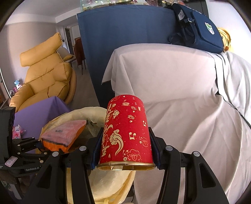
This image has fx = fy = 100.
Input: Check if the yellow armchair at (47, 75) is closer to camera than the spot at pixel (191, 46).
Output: No
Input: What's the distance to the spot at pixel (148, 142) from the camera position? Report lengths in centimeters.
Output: 7.9 centimeters
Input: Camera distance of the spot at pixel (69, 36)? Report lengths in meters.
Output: 3.384 meters
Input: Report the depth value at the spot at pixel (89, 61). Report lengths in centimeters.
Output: 47.4 centimeters
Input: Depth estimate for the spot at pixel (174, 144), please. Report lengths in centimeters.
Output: 22.5 centimeters
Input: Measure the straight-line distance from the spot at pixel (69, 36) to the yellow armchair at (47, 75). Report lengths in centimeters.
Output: 460.9 centimeters
